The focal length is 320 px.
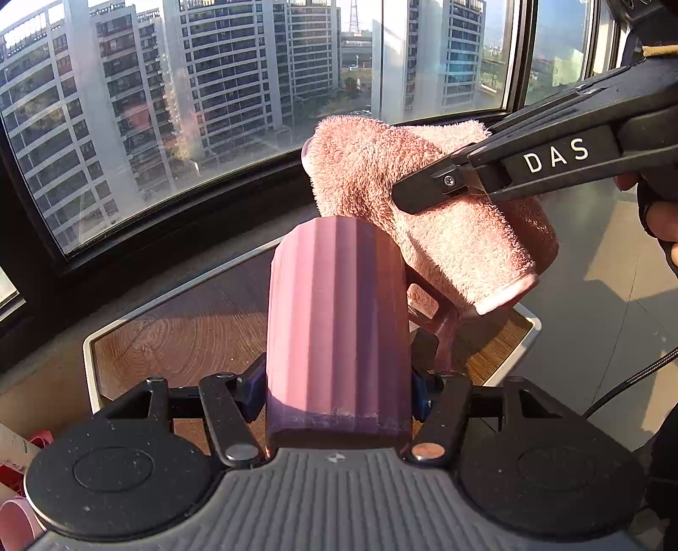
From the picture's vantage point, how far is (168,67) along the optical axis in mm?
264

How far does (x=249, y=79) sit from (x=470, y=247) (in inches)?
14.64

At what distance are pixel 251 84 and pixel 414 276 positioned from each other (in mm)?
355

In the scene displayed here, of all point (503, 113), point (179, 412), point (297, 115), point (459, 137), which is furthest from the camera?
point (503, 113)

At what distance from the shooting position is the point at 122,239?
31.0 centimetres

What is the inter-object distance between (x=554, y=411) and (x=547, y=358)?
0.234 meters

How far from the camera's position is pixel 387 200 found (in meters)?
0.157

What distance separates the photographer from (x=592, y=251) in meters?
0.366

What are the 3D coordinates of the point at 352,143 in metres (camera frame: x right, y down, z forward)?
(0.007, -0.074, 0.155)

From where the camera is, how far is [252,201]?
1.283 feet

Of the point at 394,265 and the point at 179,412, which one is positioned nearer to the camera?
the point at 179,412

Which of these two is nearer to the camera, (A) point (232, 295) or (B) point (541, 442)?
(B) point (541, 442)

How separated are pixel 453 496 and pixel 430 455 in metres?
0.013

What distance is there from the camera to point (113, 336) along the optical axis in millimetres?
263

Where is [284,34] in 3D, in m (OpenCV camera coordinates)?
(-0.072, -0.336, 0.324)

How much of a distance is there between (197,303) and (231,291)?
3.6 centimetres

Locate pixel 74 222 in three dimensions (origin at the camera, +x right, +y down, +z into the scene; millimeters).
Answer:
(-323, -77, 284)

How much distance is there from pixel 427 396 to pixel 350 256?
5.4 cm

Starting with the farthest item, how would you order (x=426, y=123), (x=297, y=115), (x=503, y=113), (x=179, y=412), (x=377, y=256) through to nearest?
(x=503, y=113) > (x=426, y=123) > (x=297, y=115) > (x=377, y=256) > (x=179, y=412)

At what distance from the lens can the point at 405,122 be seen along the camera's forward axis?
538 millimetres

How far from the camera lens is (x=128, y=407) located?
71 mm

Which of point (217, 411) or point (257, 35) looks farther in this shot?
point (257, 35)

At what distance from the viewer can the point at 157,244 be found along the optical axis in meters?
0.332
